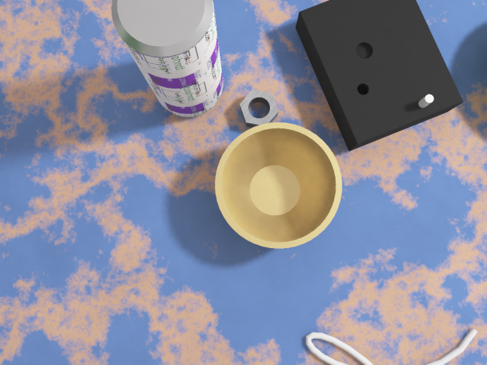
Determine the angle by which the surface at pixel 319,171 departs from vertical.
Around 30°.
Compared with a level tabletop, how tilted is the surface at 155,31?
Around 0°.
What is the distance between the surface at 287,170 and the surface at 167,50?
Around 0.154 m.
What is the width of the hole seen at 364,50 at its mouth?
Around 0.012 m.
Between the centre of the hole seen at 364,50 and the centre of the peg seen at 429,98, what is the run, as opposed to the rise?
Around 0.057 m.
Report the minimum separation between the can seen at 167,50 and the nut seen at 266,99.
Around 0.017 m.
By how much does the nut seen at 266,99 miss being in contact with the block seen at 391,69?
Around 0.039 m.
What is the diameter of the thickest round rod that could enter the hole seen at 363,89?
Around 0.008 m.
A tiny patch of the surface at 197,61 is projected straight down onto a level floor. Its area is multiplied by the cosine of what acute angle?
Around 90°.
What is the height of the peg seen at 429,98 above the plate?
Around 0.013 m.
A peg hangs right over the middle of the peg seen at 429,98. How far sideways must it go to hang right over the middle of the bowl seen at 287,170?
Around 0.120 m.
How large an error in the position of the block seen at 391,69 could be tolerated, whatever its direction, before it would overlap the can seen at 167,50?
Around 0.068 m.
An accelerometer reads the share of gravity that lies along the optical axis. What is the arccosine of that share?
Around 7°.
